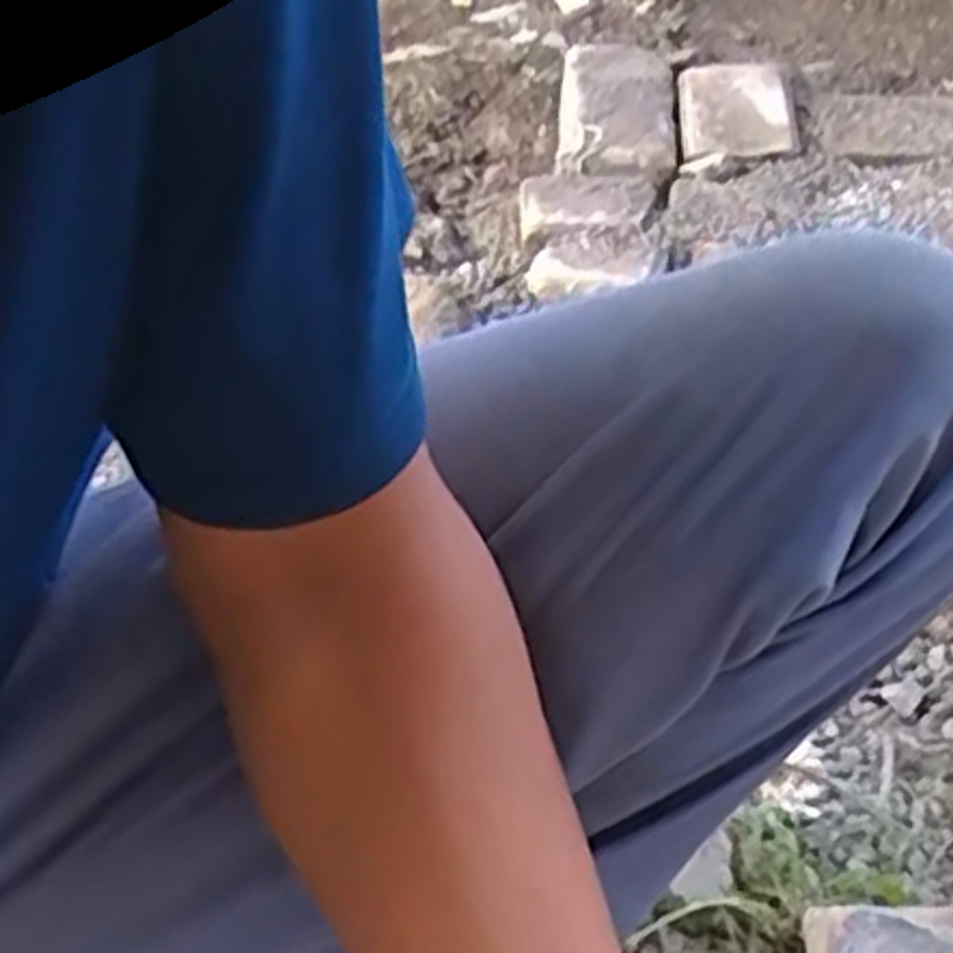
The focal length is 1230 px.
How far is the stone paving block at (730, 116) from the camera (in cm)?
115.4
